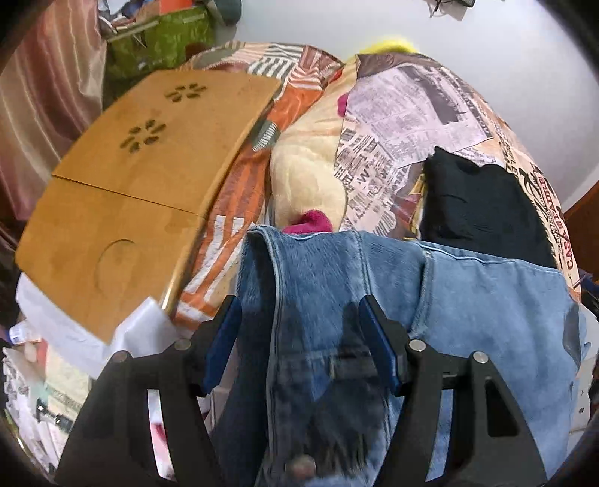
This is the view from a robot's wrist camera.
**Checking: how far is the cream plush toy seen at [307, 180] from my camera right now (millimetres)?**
222

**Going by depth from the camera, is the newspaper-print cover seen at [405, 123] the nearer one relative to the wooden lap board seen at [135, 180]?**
Nope.

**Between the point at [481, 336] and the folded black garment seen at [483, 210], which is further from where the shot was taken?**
folded black garment seen at [483, 210]

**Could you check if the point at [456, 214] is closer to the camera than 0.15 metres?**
Nope.

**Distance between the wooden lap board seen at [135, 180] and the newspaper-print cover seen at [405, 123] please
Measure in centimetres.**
38.3

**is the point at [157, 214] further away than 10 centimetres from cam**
Yep.

